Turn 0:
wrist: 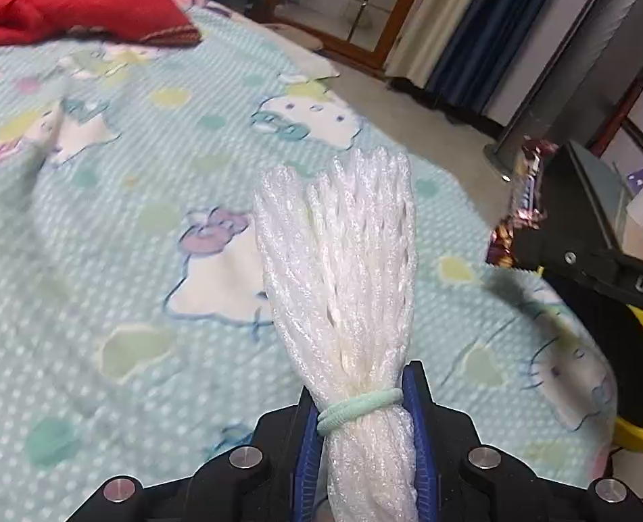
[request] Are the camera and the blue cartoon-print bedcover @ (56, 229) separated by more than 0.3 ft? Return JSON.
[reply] {"estimate": true}
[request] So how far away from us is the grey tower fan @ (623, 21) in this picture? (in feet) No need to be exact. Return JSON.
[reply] {"estimate_ft": 4}
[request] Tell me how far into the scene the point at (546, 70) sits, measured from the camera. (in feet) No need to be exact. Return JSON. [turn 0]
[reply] {"estimate_ft": 5}
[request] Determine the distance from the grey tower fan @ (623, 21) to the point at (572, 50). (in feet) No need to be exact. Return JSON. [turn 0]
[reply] {"estimate_ft": 1}
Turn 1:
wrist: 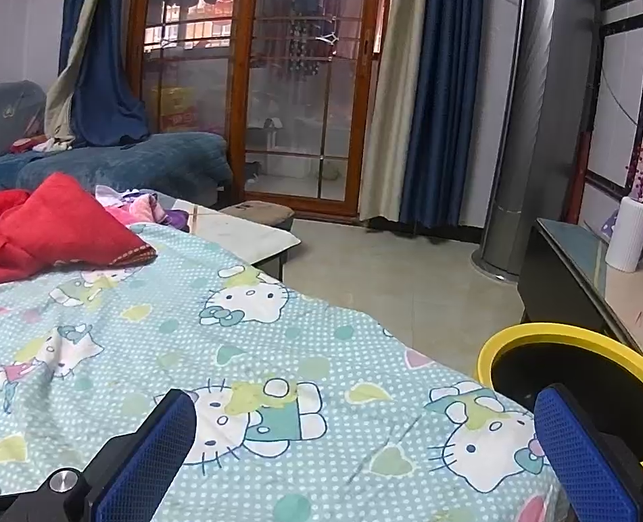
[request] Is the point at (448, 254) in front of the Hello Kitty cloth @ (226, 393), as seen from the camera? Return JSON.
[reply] {"estimate": false}
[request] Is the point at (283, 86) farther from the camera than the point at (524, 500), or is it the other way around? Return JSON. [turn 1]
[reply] {"estimate": "point at (283, 86)"}
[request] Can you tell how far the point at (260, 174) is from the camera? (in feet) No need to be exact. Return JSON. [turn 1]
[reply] {"estimate_ft": 9}
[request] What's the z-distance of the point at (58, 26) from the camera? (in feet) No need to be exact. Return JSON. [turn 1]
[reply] {"estimate_ft": 8}
